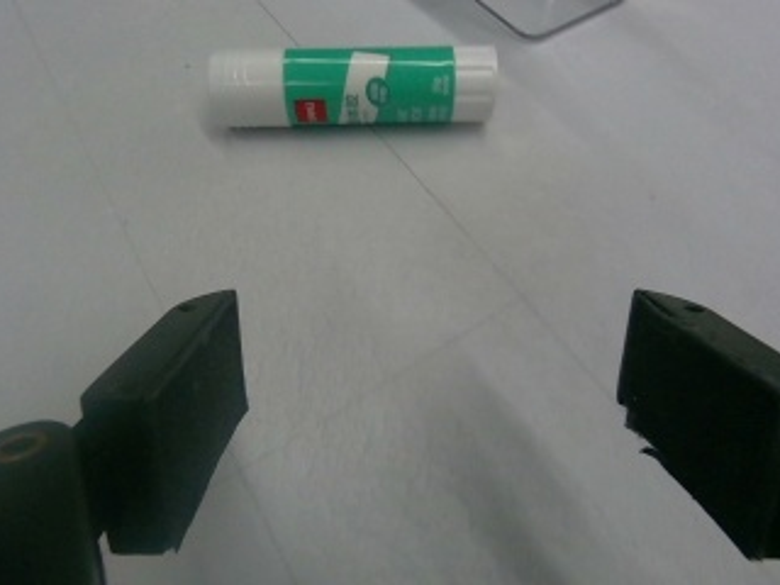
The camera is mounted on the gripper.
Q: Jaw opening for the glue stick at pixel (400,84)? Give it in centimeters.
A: 2.3 cm.
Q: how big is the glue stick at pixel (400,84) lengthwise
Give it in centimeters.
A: 9.5 cm.
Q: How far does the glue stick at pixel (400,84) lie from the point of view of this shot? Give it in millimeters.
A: 174 mm.
